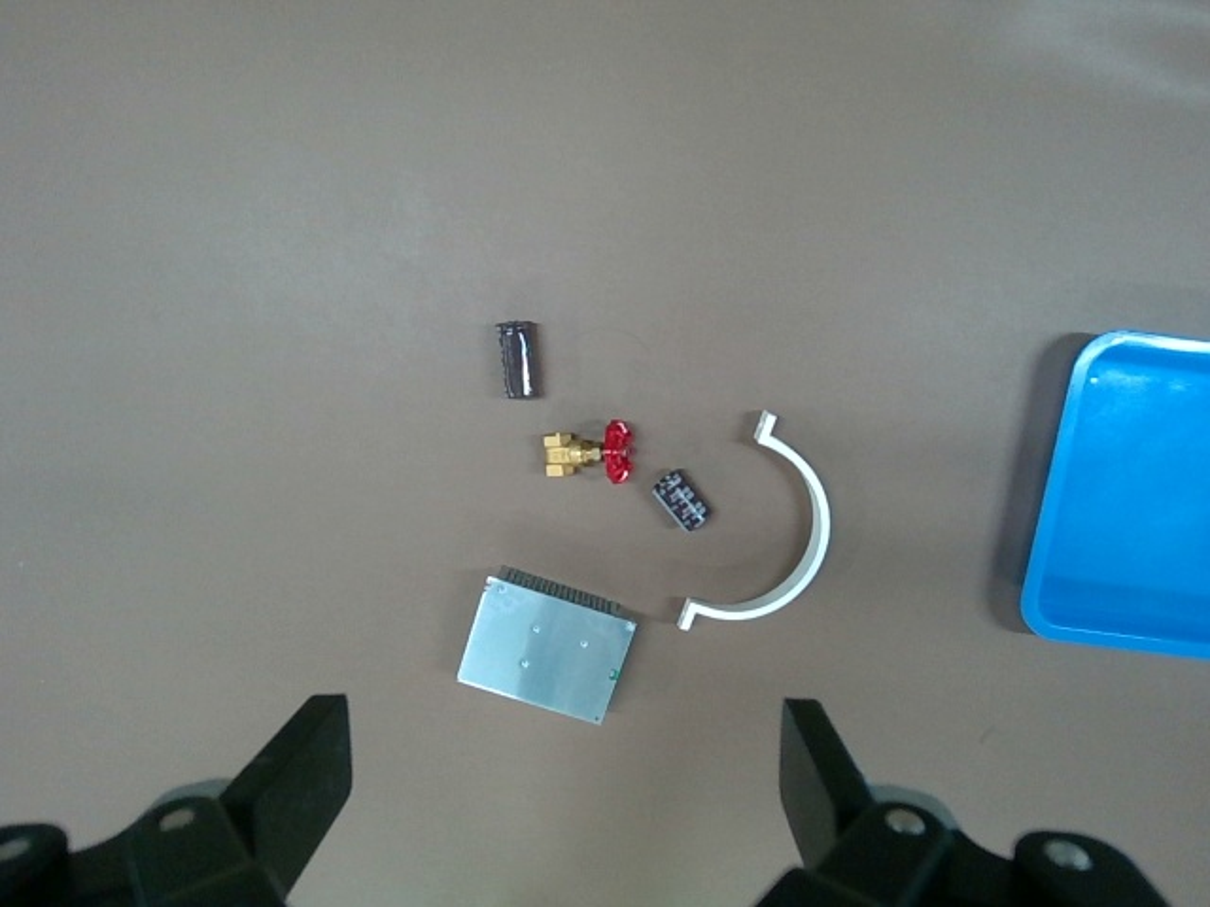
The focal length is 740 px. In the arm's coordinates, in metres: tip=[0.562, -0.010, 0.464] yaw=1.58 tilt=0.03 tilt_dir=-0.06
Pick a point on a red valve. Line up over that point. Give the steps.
Red valve: at (615, 452)
Spot straight below the gripper: (601, 468)
Error right in the image ~ 0.012 m
Error up in the image ~ 0.018 m
Image right, in the arm's axes = (cos(yaw), sin(yaw)) = (cos(1.58), sin(1.58)) = (-0.009, 1.000)
Image up, in the arm's axes = (-sin(yaw), cos(yaw)) = (-1.000, -0.009)
Move = error right * image right + error up * image up = 0.012 * (-0.009, 1.000) + 0.018 * (-1.000, -0.009) = (-0.018, 0.012) m
Target = tip + move = (0.562, -0.010) + (-0.018, 0.012) = (0.544, 0.002) m
Distance to move = sqrt((-0.018)**2 + 0.012**2) = 0.022 m
Already lined up (within 0.02 m)? 0.022 >= 0.02, so no
